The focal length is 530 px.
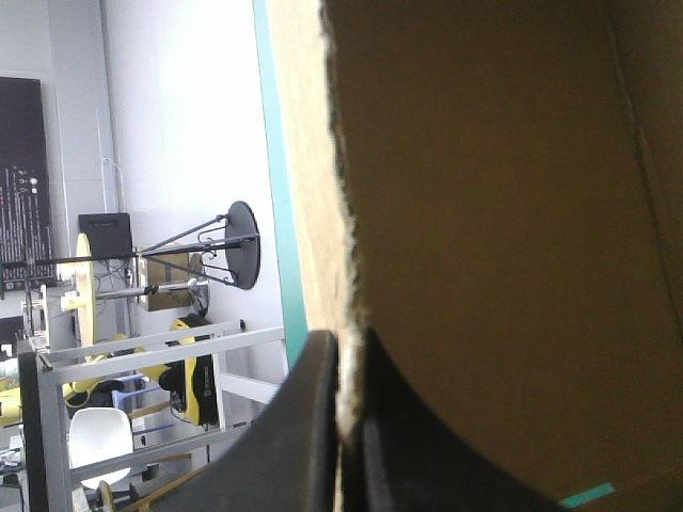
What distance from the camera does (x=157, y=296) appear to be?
3.889 meters

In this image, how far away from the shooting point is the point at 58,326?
398.7 cm

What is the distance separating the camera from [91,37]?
551.7 centimetres

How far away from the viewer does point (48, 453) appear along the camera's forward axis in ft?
5.547

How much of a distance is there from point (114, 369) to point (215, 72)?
6.973ft

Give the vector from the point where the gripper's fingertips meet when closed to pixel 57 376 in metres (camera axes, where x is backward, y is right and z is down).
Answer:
(-1.649, -0.930, 0.455)

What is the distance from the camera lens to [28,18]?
5.245m

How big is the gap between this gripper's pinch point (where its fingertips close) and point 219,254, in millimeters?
3447

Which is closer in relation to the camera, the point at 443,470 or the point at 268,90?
the point at 443,470

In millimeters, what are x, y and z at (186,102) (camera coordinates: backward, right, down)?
(-3867, -1100, -928)

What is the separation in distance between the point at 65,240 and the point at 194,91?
2.432m

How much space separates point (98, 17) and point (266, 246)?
413.7 cm

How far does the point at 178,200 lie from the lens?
13.471ft

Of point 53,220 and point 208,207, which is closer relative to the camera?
point 208,207

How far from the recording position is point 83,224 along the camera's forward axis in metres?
5.194

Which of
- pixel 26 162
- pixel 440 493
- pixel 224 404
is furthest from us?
pixel 26 162

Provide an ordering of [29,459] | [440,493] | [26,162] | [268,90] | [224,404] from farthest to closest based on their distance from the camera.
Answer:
[26,162], [224,404], [29,459], [268,90], [440,493]

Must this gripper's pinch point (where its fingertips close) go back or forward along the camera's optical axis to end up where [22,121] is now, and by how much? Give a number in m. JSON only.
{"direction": "forward", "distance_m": 4.994}

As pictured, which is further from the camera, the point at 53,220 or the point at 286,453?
the point at 53,220

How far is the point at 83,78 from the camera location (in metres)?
5.434

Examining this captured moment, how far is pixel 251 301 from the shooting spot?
3119mm

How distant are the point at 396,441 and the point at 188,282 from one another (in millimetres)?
3833

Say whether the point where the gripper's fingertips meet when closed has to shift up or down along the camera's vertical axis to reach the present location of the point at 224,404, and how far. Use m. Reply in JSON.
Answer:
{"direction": "down", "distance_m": 1.032}

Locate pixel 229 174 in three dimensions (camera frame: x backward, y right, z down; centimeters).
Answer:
(-328.5, -66.6, -34.6)

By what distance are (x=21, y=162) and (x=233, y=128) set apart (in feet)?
9.872

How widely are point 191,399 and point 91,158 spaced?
310.9 cm

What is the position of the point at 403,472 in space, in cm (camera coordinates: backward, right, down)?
(-6.6, 0.8, 3.0)
